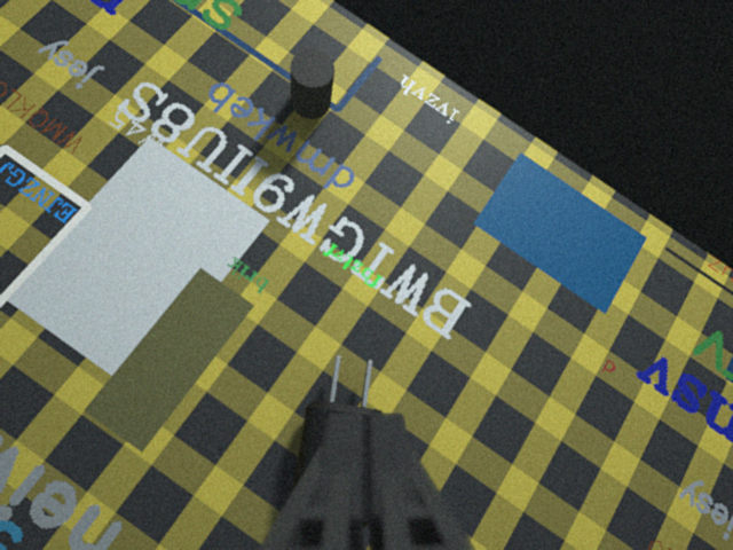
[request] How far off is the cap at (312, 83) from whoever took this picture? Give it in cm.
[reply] I'd estimate 23.1 centimetres.
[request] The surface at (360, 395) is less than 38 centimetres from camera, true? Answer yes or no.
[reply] Yes
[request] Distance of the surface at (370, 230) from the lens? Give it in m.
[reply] 0.246 metres, roughly.
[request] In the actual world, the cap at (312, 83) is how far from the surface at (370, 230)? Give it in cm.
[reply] Approximately 6.8 centimetres.
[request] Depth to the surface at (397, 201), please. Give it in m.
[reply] Maybe 0.251 metres.
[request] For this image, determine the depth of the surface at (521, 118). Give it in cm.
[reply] Roughly 78.6 centimetres from the viewpoint.
